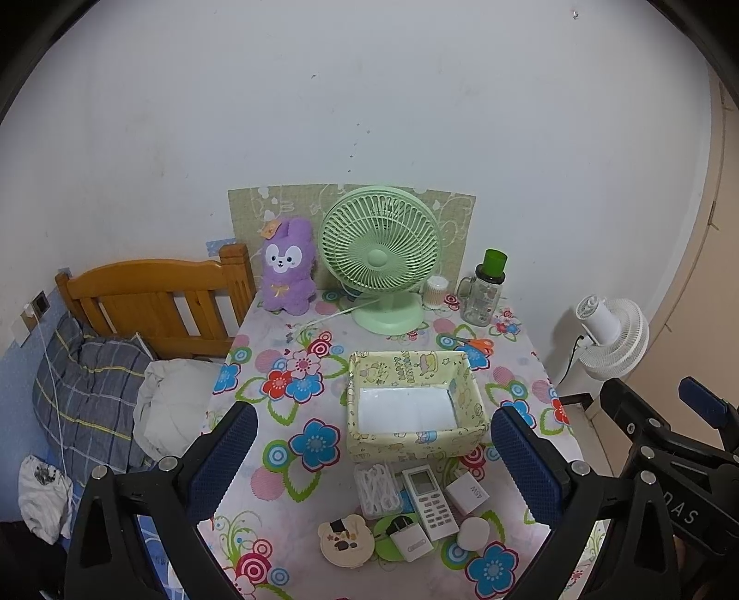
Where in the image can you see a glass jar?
(483,296)

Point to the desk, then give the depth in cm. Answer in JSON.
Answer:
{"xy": [259, 480], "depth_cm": 36.6}

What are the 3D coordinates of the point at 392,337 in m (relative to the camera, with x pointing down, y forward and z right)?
(0.033, 0.630, 0.043)

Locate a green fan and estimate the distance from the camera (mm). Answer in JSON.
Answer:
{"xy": [381, 258], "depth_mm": 465}

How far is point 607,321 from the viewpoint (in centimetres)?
64.1

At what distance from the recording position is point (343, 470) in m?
0.396

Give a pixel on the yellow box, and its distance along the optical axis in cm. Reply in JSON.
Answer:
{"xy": [415, 405], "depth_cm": 48.8}

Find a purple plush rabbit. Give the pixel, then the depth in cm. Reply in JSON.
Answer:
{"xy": [286, 267], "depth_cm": 61.2}

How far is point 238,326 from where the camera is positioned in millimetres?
786

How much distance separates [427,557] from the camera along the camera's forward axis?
0.290 m

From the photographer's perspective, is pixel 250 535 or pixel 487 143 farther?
pixel 487 143

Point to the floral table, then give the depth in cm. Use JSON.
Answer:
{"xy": [286, 484], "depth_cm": 36.8}

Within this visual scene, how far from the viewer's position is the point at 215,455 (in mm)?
75

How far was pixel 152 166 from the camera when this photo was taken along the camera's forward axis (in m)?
0.480

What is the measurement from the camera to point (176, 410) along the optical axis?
49.1 cm

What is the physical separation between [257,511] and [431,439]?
0.279 m

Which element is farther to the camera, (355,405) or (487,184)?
(487,184)

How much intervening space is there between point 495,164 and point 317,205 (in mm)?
436

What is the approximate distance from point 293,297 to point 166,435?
1.435 feet

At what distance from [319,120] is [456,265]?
0.502 metres

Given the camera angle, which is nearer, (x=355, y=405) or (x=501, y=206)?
(x=355, y=405)

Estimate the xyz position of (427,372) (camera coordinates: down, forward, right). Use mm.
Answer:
(86, 485, 94)

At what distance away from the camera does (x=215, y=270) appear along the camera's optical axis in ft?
2.171
